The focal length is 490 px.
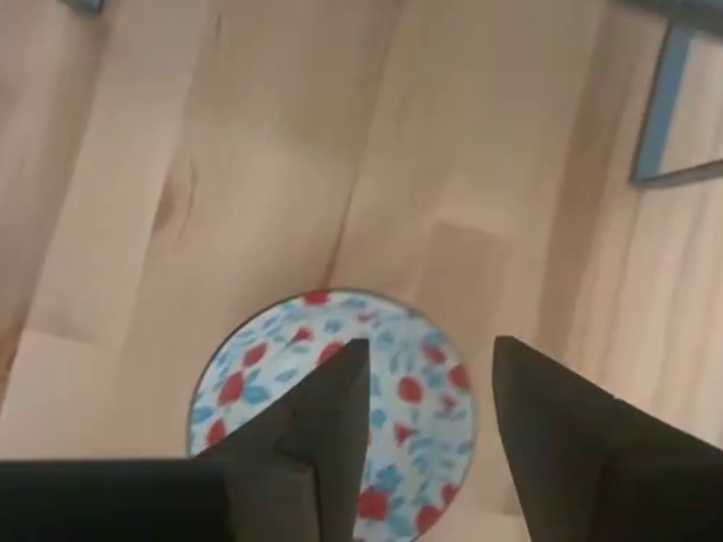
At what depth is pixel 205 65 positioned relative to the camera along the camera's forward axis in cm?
24.9

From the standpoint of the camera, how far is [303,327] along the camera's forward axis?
234mm

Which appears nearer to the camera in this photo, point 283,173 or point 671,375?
point 283,173

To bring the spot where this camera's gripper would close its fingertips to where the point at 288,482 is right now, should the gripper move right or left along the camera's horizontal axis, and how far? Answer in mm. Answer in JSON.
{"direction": "left", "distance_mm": 24}

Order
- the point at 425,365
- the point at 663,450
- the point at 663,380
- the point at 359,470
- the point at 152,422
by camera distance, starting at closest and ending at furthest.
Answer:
the point at 663,450, the point at 359,470, the point at 425,365, the point at 152,422, the point at 663,380

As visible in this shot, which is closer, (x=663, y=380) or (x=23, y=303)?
(x=23, y=303)

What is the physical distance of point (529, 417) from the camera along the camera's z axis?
8.3 centimetres

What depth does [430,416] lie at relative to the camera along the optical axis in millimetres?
233

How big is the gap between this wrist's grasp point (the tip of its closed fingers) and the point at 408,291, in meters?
0.15

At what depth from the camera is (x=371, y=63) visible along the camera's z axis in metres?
0.26

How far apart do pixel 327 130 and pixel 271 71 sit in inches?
1.59

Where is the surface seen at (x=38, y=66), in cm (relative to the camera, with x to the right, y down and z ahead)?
(-15.4, -9.8, 24.1)

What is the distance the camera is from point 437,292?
264 mm

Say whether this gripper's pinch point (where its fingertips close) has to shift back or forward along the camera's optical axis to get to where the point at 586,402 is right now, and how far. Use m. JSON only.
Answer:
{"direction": "back", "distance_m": 0.036}

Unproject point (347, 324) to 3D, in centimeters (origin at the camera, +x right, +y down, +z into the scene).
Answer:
(-0.7, 2.6, 23.6)

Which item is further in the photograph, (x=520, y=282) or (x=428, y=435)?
(x=520, y=282)

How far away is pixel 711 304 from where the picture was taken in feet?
0.93

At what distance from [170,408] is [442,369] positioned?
5.42 inches

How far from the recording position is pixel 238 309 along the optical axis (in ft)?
0.83

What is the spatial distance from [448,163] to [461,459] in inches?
5.94

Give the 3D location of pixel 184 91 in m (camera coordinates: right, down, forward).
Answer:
(-0.088, -0.090, 0.248)

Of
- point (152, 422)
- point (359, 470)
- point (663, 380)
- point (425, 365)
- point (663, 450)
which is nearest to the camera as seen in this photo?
point (663, 450)

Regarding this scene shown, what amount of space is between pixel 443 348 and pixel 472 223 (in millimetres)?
86

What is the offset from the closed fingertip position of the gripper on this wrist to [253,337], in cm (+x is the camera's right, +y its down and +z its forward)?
(-6.2, 0.9, 10.3)

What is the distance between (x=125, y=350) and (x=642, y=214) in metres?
0.29

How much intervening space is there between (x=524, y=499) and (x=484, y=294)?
0.612ft

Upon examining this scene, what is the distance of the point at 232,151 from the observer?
251mm
